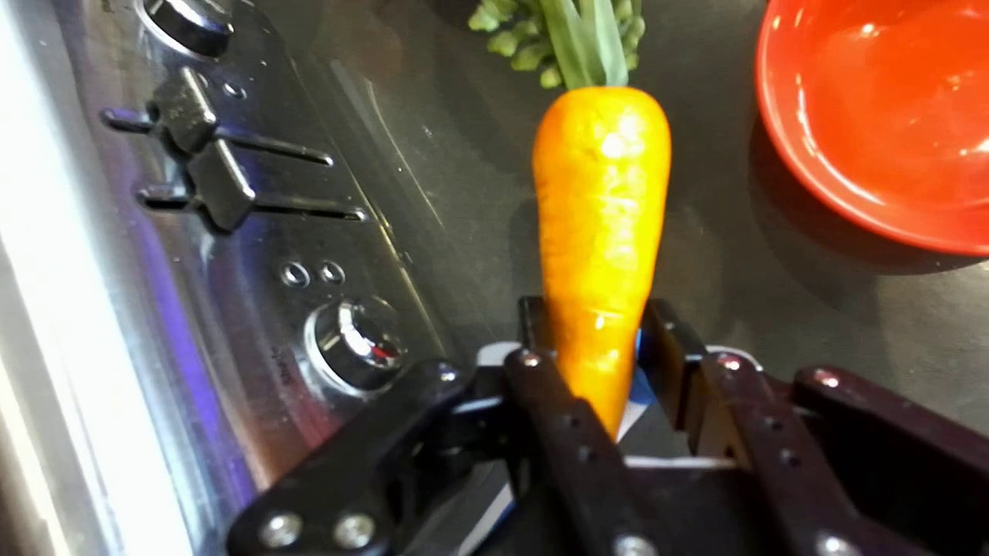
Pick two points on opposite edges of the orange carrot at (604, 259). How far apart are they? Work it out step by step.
Real span ≈ 3.3 cm
Edge pixels: (541, 252), (653, 266)
Span in pixels = √((653 − 541)² + (266 − 252)²) = 113 px
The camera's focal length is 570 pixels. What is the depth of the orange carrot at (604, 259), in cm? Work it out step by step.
Depth = focal length × real span / span in pixels = 570 × 3.3 / 113 = 16.6 cm
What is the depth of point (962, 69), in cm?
21.9
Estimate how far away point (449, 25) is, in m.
0.315
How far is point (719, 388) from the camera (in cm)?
12.2
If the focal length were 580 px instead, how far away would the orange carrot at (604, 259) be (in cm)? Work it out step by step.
Depth = focal length × real span / span in pixels = 580 × 3.3 / 113 = 16.9 cm
